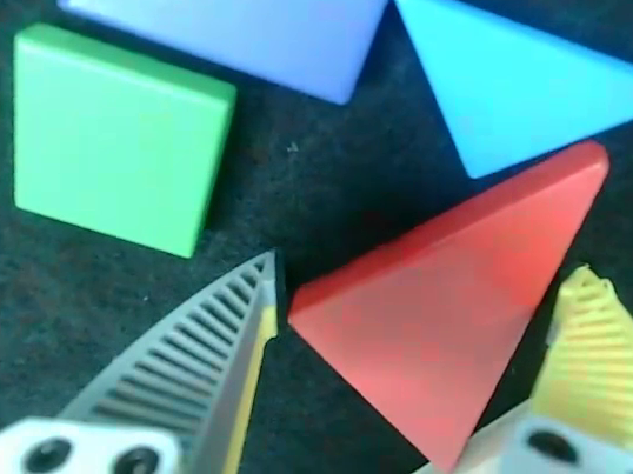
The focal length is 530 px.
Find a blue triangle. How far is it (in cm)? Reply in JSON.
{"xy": [513, 86], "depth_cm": 8.2}
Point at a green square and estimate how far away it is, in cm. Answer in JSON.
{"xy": [119, 139], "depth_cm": 9.2}
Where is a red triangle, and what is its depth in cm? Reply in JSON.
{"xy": [441, 309], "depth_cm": 10.9}
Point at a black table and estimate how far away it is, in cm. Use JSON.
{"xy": [335, 179], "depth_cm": 10.7}
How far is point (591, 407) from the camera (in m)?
0.084
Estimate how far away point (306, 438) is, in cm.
15.5
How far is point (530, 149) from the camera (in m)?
0.089
